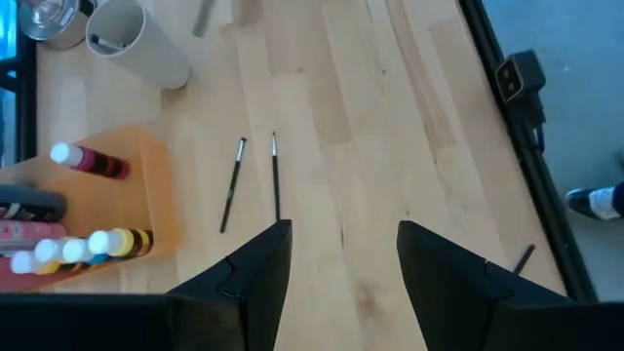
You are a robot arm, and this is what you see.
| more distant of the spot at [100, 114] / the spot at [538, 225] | The spot at [100, 114] |
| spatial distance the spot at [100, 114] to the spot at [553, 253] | 68.4 centimeters |
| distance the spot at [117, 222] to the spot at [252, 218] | 21.7 centimeters |
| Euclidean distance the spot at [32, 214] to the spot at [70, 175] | 8.0 centimeters |
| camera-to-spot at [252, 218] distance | 43.8 centimeters |
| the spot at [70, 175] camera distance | 50.5 centimeters |
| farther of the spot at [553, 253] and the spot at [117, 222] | The spot at [117, 222] |
